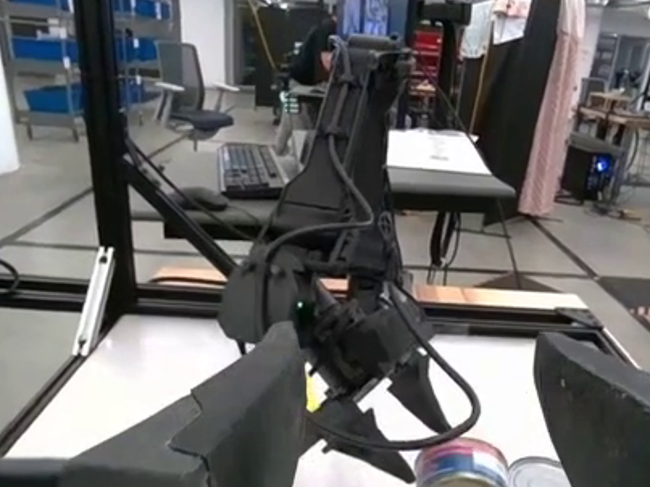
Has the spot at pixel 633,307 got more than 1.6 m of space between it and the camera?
Yes.
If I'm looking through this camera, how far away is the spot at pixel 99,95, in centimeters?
Maybe 69.3 cm.
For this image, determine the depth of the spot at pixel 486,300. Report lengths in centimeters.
Roughly 88.3 cm.
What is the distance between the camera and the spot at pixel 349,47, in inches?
21.5 in, roughly.
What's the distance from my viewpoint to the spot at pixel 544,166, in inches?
Maybe 148.6 in.
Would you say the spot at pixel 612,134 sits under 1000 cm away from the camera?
Yes.
